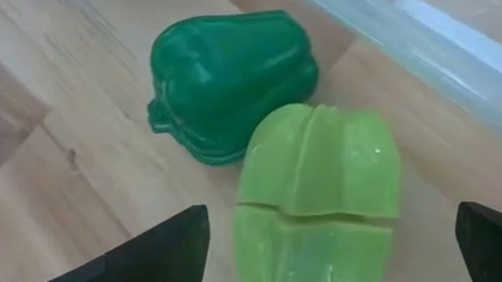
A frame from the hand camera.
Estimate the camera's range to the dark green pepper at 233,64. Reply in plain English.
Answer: Along the camera's viewing axis, the dark green pepper at 233,64 is 0.120 metres out.
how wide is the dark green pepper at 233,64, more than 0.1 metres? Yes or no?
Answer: no
